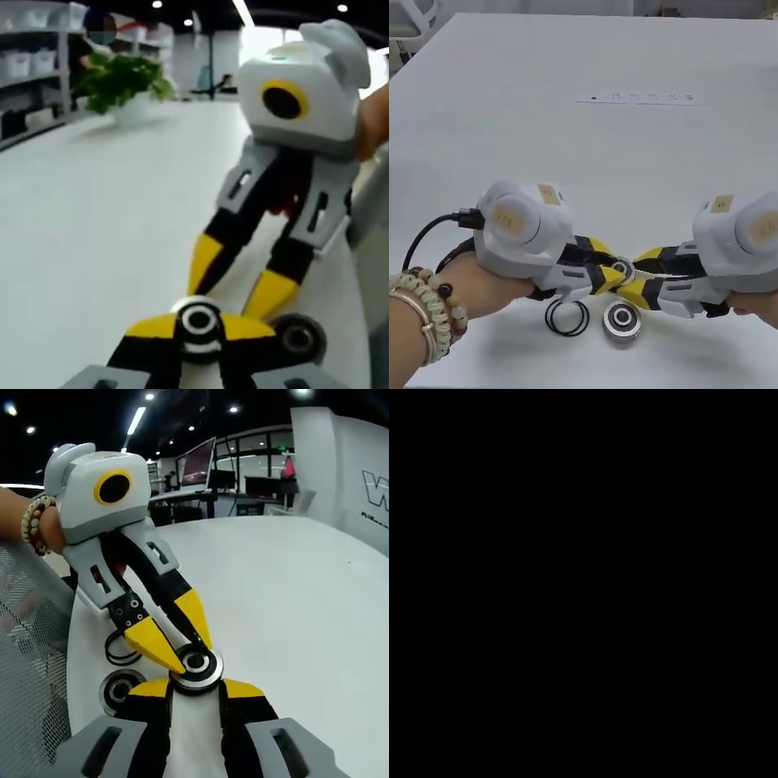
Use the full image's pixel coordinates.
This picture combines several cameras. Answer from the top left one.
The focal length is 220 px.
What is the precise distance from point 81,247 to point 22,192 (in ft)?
0.83

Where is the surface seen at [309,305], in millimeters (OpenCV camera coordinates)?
(90, 84, 140)

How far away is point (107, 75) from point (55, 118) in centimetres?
219.4

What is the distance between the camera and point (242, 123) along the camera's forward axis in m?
0.77

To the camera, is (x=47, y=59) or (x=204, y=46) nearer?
(x=47, y=59)

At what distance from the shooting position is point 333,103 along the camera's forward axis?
0.304 feet

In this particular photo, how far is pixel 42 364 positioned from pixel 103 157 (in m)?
0.43

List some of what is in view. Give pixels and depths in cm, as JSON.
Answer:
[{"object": "wheel", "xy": [198, 322], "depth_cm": 11.5}, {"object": "potted plant", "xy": [120, 79], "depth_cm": 63.2}]

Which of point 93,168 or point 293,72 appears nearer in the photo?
point 293,72

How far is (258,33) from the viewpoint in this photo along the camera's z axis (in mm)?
3724

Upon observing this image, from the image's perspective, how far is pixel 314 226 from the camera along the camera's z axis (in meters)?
0.12

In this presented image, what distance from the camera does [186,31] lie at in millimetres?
3901

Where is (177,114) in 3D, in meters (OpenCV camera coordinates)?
(-0.081, -0.380, 1.008)

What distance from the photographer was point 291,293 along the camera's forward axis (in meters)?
0.11

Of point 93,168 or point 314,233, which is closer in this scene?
point 314,233

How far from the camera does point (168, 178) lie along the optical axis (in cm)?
34.4

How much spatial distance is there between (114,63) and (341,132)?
29.69 inches

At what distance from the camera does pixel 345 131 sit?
100 mm
